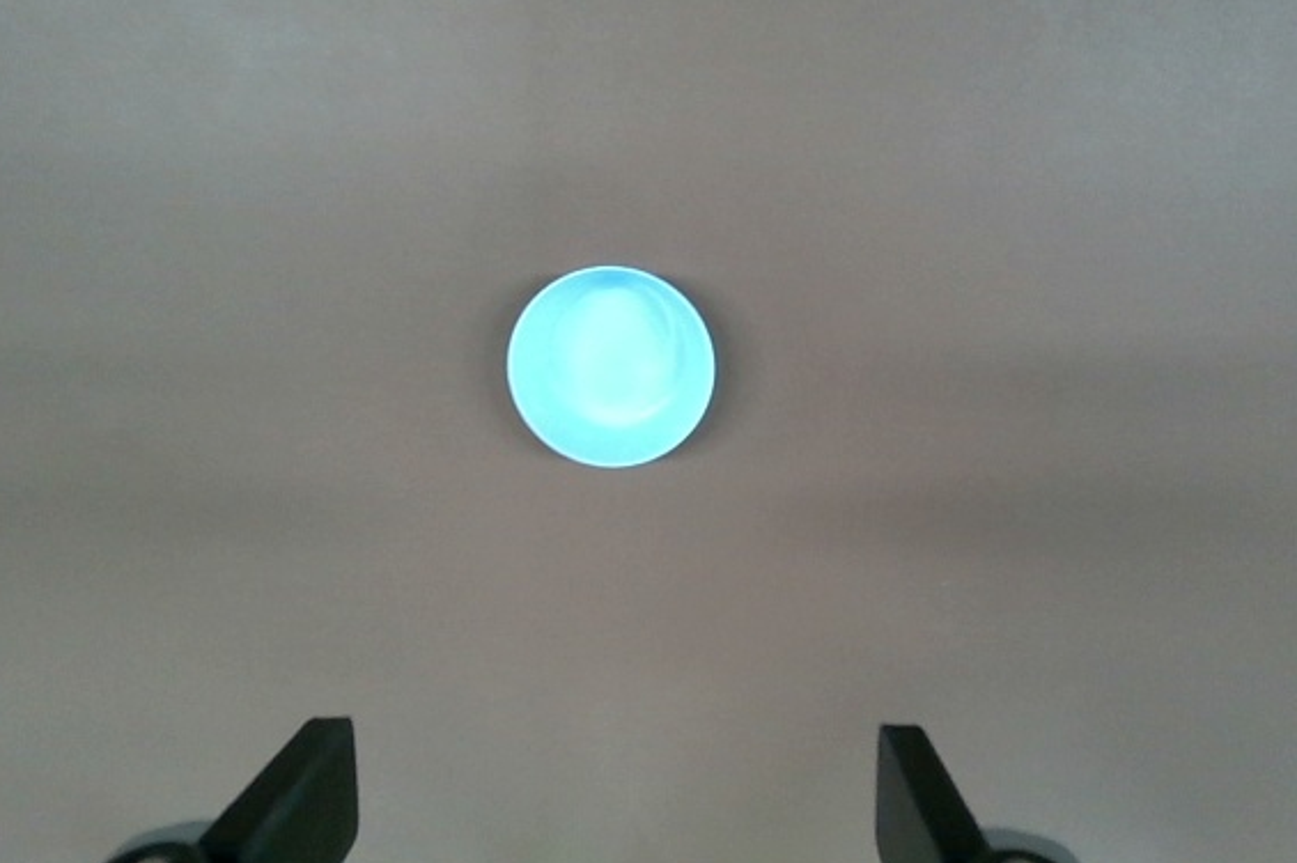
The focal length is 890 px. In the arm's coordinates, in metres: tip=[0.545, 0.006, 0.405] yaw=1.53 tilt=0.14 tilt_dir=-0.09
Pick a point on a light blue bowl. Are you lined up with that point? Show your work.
Light blue bowl: at (614, 366)
Where the gripper would land: (663, 352)
Error right in the picture ≈ -0.032 m
Error up in the picture ≈ -0.009 m
Picture right, in the arm's axes = (cos(yaw), sin(yaw)) = (cos(1.53), sin(1.53)) = (0.041, 0.999)
Picture up, in the arm's axes = (-sin(yaw), cos(yaw)) = (-0.999, 0.041)
Move = error right * picture right + error up * picture up = -0.032 * (0.041, 0.999) + (-0.009) * (-0.999, 0.041) = (0.008, -0.032) m
Goal = tip + move = (0.545, 0.006) + (0.008, -0.032) = (0.553, -0.026) m
Distance to move = sqrt(0.008^2 + (-0.032)^2) = 0.033 m
Lined up (within 0.02 m)? 0.033 >= 0.02, so no
